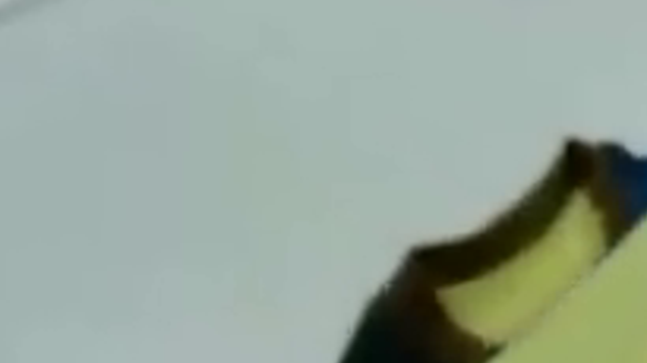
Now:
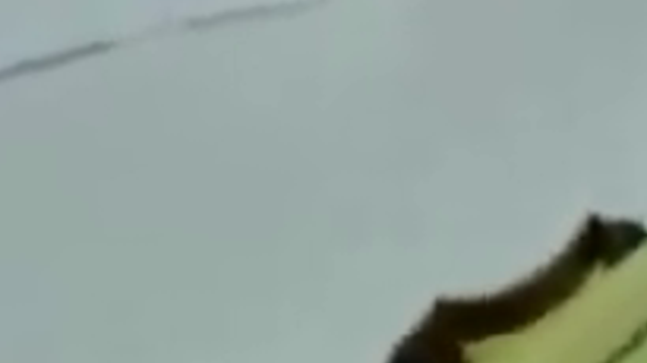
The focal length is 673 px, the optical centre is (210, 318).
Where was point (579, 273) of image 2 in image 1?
[559, 203]
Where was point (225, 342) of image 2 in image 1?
[201, 307]
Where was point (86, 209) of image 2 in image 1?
[50, 177]
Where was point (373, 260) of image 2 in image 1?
[347, 205]
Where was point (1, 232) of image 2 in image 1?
out of view
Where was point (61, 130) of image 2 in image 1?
[18, 94]
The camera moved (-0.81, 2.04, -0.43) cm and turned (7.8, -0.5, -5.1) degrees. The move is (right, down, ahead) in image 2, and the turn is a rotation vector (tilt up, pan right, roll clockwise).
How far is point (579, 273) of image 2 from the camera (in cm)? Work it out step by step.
In image 1: (559, 203)
Lens distortion: too large to triangulate
Depth ≈ 27.1 cm
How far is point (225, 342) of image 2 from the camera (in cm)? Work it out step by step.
In image 1: (201, 307)
Lens distortion: small
Corrected for the turn = (201, 307) rotated by (-7.8, 0.5, 5.1) degrees = (204, 398)
Shift in y = 398 − 342 = 56 px
Pixels from centre = 398 − 318 = 80 px
Depth = (focal length × move down − pixels from centre × move ahead) ÷ shift = (673 × 2.04 − 80 × (-0.43)) ÷ 56 = (1372.92 − (-34.4)) ÷ 56 = 1407.32 ÷ 56 = 25.1 cm
